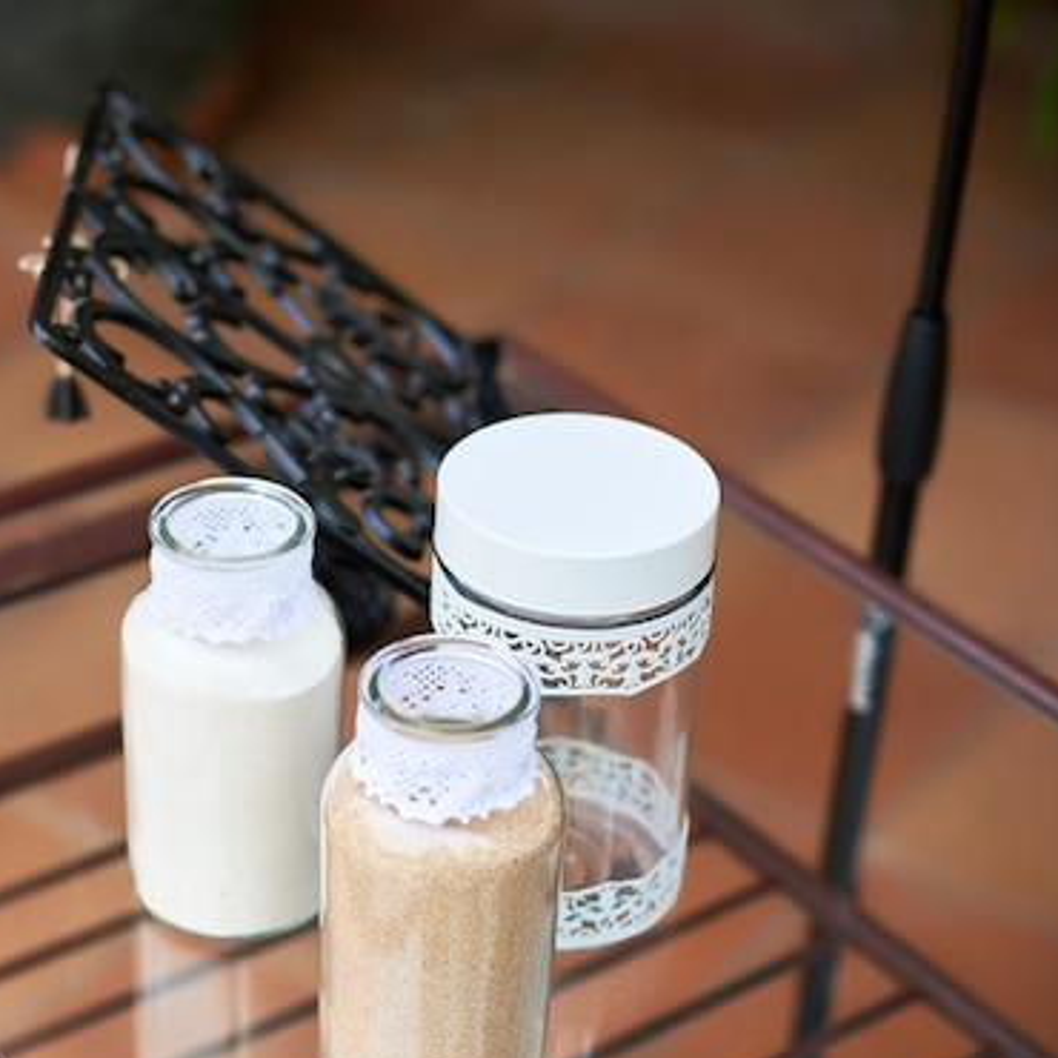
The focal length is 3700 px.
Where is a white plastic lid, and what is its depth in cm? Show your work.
Location: (576, 516)
Edge pixels: (438, 507), (713, 524)
Apparent size = √((713 - 438)² + (524 - 507)²) = 276 px
Actual size ≈ 9.7 cm
Depth = focal length × actual size / apparent size = 3700 × 9.7 / 276 = 130.0 cm
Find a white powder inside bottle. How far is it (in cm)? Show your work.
Location: (230, 770)
Edge pixels: (218, 936), (235, 644)
Apparent size = √((235 - 218)² + (936 - 644)²) = 292 px
Actual size ≈ 10.9 cm
Depth = focal length × actual size / apparent size = 3700 × 10.9 / 292 = 138.1 cm
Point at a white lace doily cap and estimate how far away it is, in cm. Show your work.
Location: (444, 727)
Edge pixels: (370, 793), (527, 664)
Apparent size = √((527 - 370)² + (793 - 664)²) = 203 px
Actual size ≈ 6.9 cm
Depth = focal length × actual size / apparent size = 3700 × 6.9 / 203 = 125.8 cm
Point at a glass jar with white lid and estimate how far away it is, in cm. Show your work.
Location: (590, 630)
Edge pixels: (556, 413), (641, 927)
Apparent size = √((641 - 556)² + (927 - 413)²) = 521 px
Actual size ≈ 18.6 cm
Depth = focal length × actual size / apparent size = 3700 × 18.6 / 521 = 132.1 cm
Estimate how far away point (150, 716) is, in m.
1.373
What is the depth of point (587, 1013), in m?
1.440
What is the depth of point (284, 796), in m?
1.384
